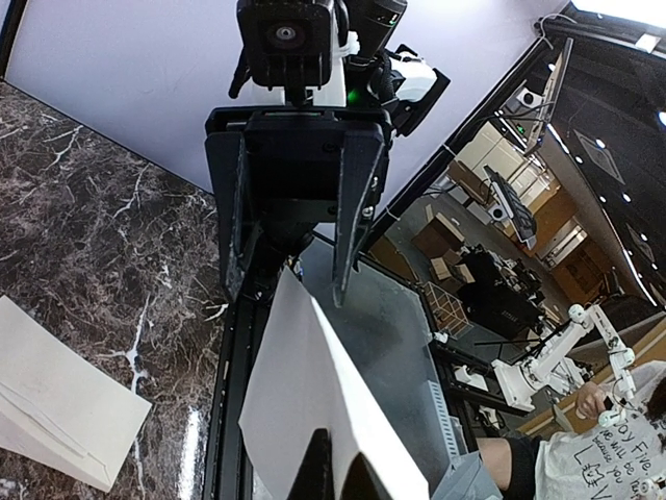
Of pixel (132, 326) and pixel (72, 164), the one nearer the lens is pixel (132, 326).
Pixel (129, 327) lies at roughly 39.3cm from the camera.
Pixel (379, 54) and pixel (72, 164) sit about 54.4cm from each other.
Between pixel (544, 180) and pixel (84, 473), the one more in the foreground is pixel (84, 473).
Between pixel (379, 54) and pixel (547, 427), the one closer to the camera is pixel (379, 54).
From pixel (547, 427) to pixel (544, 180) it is 373.1cm.
